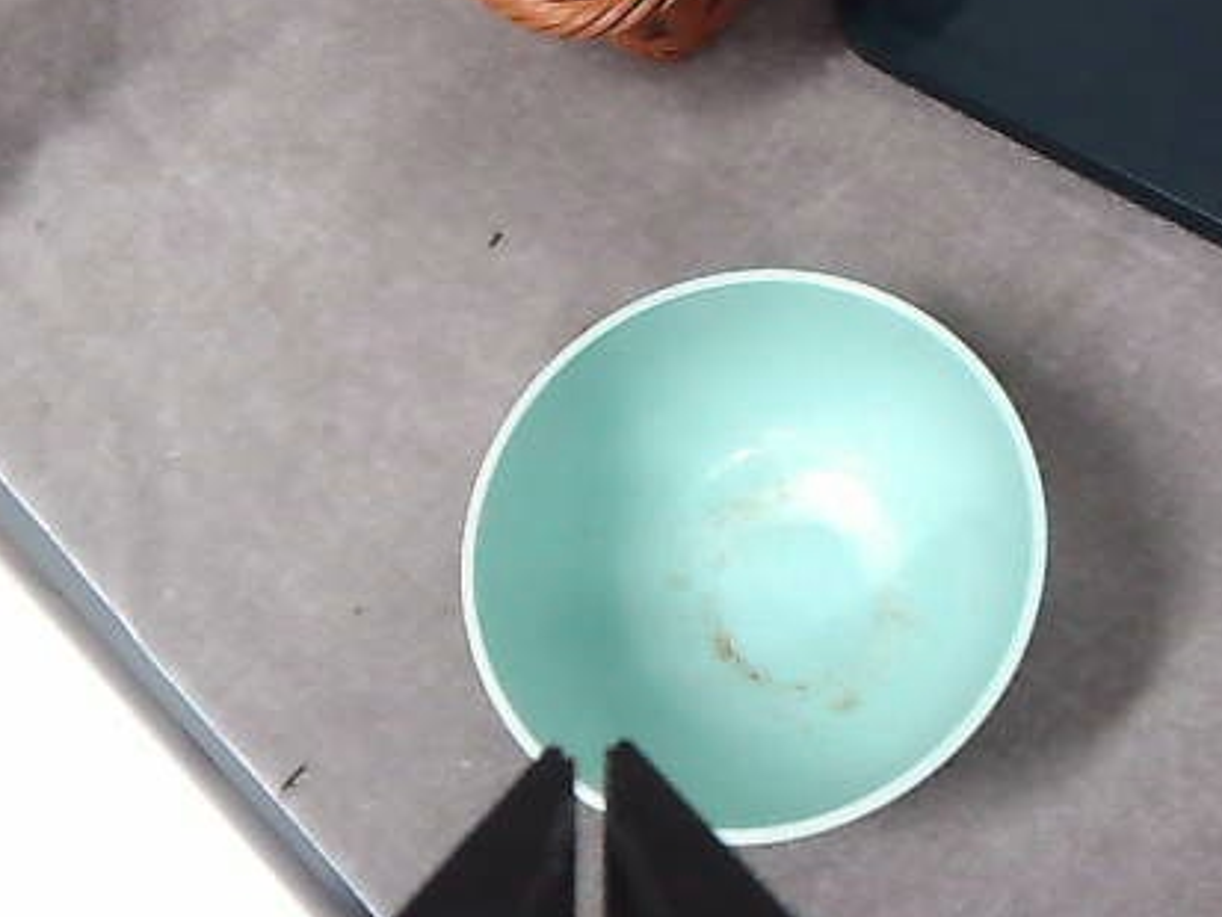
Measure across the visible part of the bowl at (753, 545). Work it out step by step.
True span: about 11.4 cm
Opposite edges: (473, 482), (1033, 622)
Span in pixels = sqrt((1033 - 473)^2 + (622 - 482)^2) = 577 px
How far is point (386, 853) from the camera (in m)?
0.33
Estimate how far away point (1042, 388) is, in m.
0.31
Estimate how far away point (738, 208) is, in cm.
35.7
